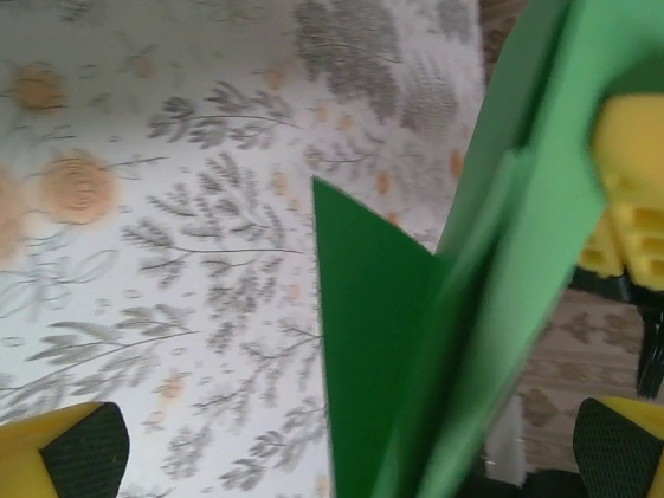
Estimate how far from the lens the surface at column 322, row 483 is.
308 millimetres.
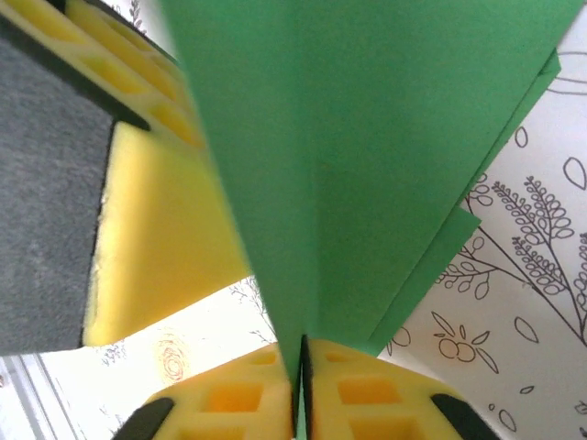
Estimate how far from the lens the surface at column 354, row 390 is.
71 millimetres.
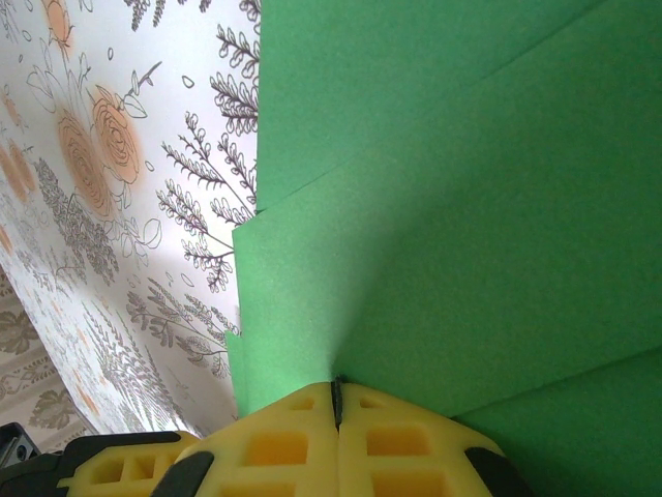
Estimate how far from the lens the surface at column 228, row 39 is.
74 millimetres.
